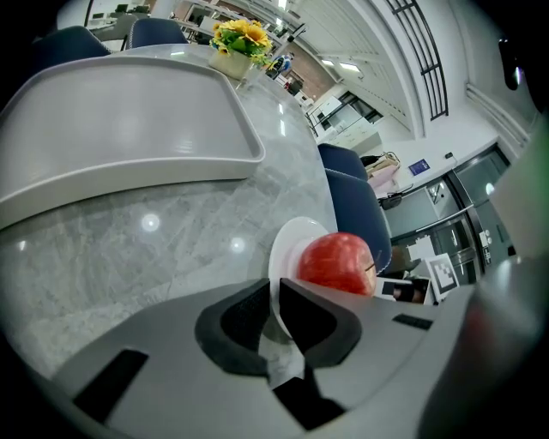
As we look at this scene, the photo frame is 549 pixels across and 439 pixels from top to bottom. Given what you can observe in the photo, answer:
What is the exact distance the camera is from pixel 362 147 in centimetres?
288.7

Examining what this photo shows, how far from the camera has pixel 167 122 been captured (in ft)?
0.324

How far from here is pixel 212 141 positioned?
129 millimetres

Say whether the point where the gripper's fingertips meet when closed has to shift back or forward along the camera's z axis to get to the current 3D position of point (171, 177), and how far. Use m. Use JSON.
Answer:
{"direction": "back", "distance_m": 0.021}

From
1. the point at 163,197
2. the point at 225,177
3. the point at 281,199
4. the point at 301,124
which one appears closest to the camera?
the point at 163,197

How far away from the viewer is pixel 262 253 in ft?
0.440

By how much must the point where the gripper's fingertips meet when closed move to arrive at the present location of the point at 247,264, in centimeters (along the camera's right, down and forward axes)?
(-3.4, -0.7, 0.9)

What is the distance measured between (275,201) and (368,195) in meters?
0.332

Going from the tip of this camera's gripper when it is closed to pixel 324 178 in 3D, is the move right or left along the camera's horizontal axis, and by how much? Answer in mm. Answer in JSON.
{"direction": "right", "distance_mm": 134}

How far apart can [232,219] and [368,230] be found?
34.8 cm

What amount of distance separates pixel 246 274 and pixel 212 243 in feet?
0.142

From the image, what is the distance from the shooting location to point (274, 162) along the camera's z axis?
20.9 cm

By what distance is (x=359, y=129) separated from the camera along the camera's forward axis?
2857mm

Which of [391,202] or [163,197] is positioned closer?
[163,197]

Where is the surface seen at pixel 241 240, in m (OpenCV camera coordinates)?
(-0.032, 0.024, 0.125)

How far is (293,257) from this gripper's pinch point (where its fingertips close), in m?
0.034

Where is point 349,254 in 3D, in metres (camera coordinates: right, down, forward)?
(0.071, 0.036, 0.110)

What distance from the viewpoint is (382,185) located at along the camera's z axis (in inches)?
95.65

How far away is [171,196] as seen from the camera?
0.096 m

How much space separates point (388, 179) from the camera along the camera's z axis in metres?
2.286

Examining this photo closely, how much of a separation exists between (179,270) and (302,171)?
26.6cm

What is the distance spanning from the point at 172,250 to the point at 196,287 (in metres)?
0.034

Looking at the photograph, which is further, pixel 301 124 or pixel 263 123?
pixel 301 124

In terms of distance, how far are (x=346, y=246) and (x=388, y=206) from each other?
9.722 ft

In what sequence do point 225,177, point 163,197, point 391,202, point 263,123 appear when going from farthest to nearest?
1. point 391,202
2. point 263,123
3. point 225,177
4. point 163,197

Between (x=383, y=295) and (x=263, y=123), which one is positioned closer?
(x=383, y=295)

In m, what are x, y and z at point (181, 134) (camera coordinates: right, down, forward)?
(-0.099, -0.088, 0.107)
